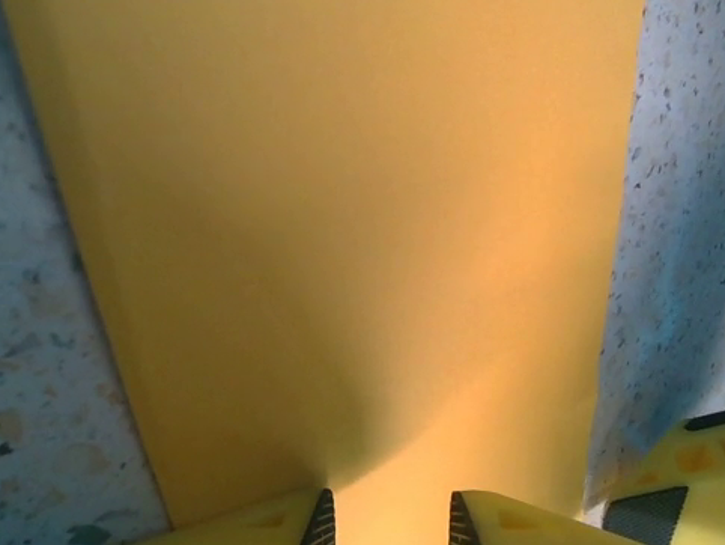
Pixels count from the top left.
- Work out whether the spot at x=718, y=487 or the spot at x=75, y=322 is the more distant one. Answer in a sentence.
- The spot at x=718, y=487 is the farther one.
- i need the depth for the spot at x=81, y=432
Tell me briefly.
- 6.5 cm, roughly.
- depth from camera for the spot at x=680, y=181
Tell me briefly.
- Depth: 14.4 cm.
- How far is the spot at x=650, y=518 from where the picture was taken? Answer in a sentence.
- I'd estimate 15.8 cm.
- So which is further, the spot at x=626, y=50 or the spot at x=155, y=395? Answer in a sentence.
- The spot at x=626, y=50 is the more distant one.
- Can you measure the spot at x=718, y=487 to the spot at x=75, y=322? Tell me briefly.
- Straight line: 16.3 cm.
